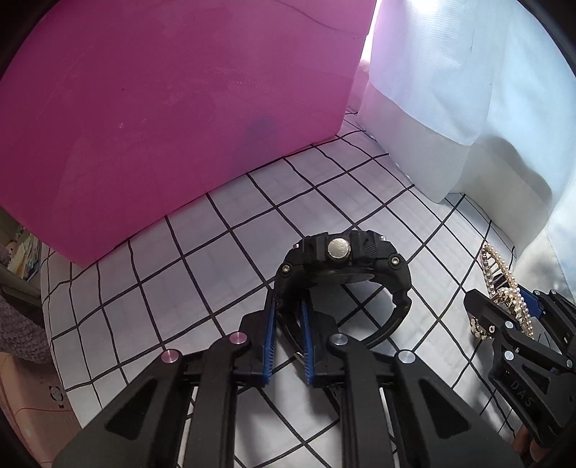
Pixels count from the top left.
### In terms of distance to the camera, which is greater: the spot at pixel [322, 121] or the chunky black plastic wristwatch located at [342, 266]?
spot at pixel [322, 121]

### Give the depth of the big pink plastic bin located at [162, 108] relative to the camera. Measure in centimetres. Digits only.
8.8

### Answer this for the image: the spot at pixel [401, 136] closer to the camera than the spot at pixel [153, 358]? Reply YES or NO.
NO

